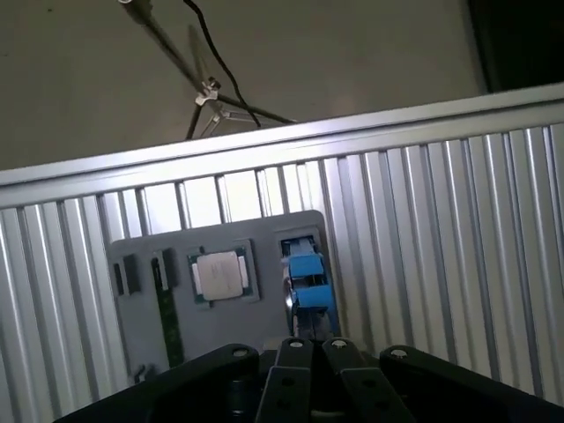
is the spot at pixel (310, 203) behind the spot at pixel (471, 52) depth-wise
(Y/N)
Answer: N.
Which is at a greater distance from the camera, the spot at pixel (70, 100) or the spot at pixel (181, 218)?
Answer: spot at pixel (70, 100)
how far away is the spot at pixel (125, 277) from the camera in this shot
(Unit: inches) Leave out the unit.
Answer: 12.1
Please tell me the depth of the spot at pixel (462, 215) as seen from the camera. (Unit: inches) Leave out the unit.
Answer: 13.2
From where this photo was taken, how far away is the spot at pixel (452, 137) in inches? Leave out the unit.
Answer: 13.1
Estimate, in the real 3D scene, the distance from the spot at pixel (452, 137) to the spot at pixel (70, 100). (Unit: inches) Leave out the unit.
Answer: 47.8
